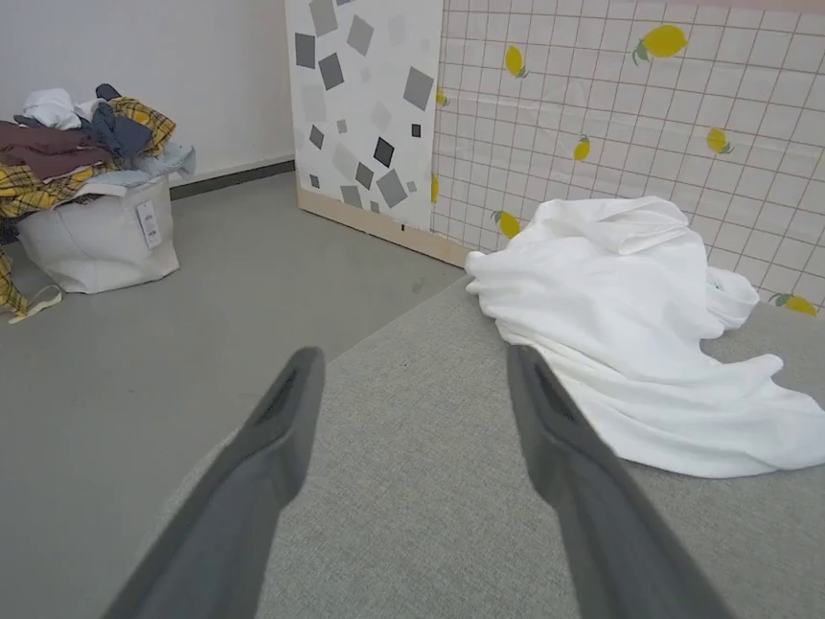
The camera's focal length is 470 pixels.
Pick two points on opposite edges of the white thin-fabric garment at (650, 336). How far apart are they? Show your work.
Real size ≈ 28.2 cm
Edges: (535, 217), (780, 469)
Size in the image = √((780 − 535)² + (469 − 217)²) = 351 px
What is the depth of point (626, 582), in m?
0.07
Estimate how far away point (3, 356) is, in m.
0.99
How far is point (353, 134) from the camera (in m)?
1.35
